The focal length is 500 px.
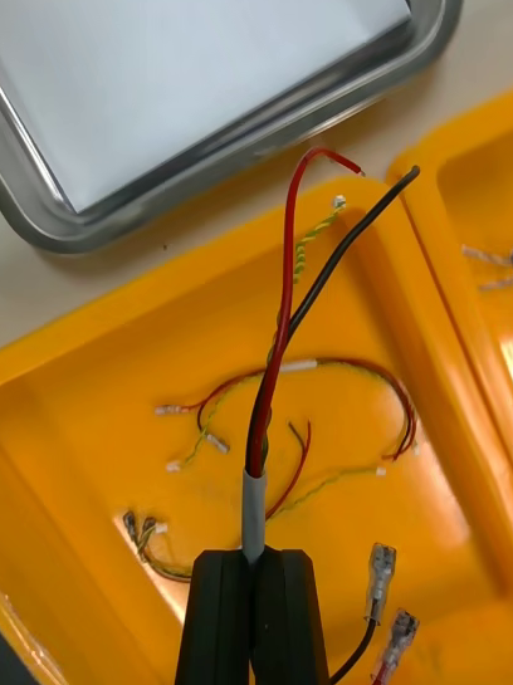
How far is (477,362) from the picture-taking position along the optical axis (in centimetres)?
24.4

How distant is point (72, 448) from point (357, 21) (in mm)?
307

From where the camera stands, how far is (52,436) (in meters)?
0.329

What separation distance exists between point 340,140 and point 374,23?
0.198 feet

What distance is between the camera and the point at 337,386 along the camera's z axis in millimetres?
316

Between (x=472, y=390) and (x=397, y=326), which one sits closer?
(x=472, y=390)

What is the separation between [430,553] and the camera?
1.156 ft

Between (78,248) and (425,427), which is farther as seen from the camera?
(425,427)

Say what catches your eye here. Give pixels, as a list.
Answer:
- cable [283,332]

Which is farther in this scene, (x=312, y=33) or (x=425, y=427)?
(x=425, y=427)

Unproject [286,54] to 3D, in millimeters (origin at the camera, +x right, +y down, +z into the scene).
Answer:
(16, -155, 259)

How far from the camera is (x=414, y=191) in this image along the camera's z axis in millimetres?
219

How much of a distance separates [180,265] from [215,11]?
0.142m

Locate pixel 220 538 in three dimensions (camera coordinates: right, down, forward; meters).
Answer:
(-0.025, 0.136, 0.350)

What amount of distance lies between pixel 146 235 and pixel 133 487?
168 mm

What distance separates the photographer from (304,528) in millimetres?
347

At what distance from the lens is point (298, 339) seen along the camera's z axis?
0.307 meters

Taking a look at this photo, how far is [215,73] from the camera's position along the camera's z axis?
0.263 m
